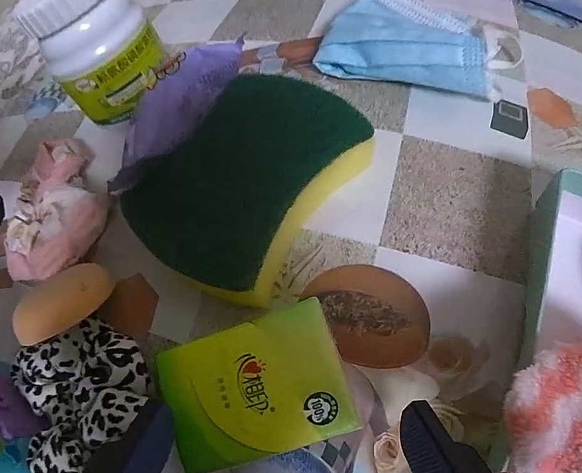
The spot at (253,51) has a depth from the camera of 22.2 cm.
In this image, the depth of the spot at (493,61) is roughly 19.2 cm.
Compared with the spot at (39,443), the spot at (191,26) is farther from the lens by 14.4 cm.
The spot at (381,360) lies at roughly 13.8 cm from the camera.
